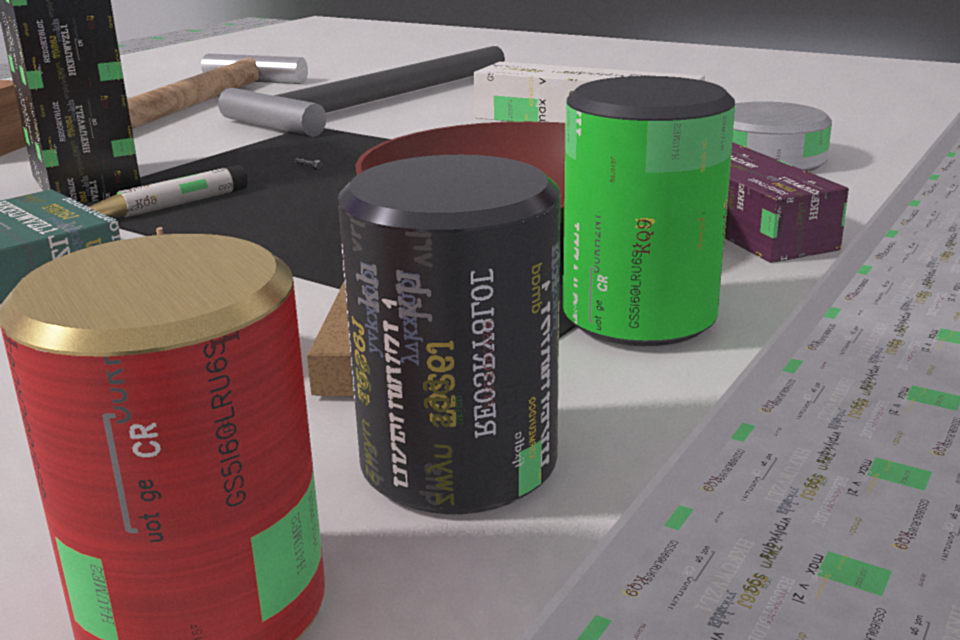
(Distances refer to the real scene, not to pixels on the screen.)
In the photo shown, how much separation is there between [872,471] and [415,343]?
4.822 ft

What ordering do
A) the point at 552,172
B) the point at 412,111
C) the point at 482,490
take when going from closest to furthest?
the point at 482,490 < the point at 552,172 < the point at 412,111

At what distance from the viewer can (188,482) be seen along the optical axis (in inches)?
9.92

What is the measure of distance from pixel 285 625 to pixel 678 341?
244 mm

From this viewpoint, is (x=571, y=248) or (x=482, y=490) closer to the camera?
(x=482, y=490)

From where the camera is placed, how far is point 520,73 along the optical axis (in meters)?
0.864

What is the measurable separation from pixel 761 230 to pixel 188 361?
399 millimetres

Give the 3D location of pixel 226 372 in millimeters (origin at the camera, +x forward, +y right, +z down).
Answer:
(247, -61, 13)

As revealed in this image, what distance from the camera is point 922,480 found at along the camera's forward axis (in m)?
1.598

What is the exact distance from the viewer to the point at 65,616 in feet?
1.019

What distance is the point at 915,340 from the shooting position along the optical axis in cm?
205.1

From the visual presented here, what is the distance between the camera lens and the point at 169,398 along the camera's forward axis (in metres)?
0.242

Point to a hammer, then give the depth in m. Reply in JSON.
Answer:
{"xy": [215, 83], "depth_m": 0.974}

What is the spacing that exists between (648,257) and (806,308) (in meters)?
0.122

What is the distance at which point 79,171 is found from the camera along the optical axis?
2.216 ft

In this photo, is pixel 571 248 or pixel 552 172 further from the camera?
pixel 552 172

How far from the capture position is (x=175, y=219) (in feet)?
2.128

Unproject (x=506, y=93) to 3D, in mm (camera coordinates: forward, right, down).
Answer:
(869, 23, -193)
